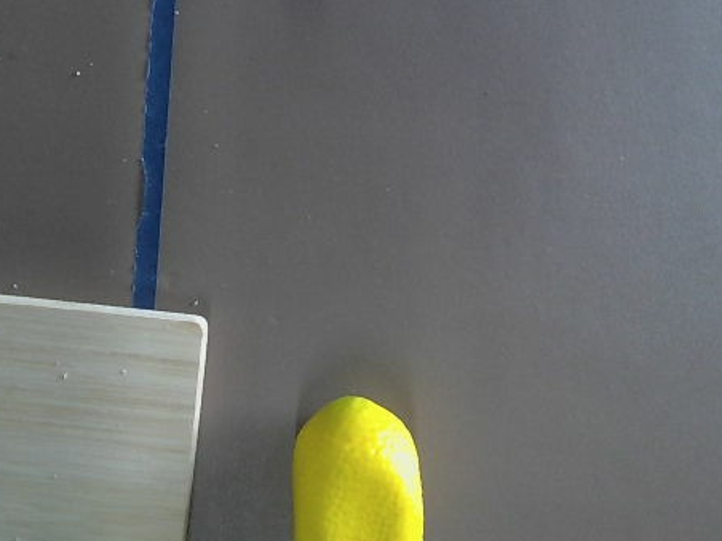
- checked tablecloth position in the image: not in frame
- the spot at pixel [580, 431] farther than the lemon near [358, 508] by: 53 mm
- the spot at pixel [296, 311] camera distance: 326 mm
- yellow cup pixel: yellow cup not visible
